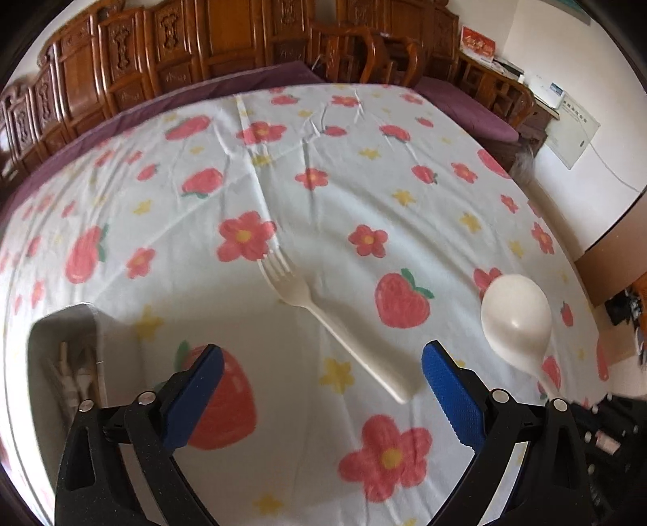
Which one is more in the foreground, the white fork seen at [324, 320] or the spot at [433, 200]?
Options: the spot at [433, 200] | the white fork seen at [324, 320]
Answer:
the white fork seen at [324, 320]
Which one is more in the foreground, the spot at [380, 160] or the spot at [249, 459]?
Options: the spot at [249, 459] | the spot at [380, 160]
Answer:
the spot at [249, 459]
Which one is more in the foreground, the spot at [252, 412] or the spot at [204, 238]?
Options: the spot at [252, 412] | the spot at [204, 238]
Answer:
the spot at [252, 412]
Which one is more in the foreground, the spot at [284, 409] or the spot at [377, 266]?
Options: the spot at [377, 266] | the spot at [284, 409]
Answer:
the spot at [284, 409]
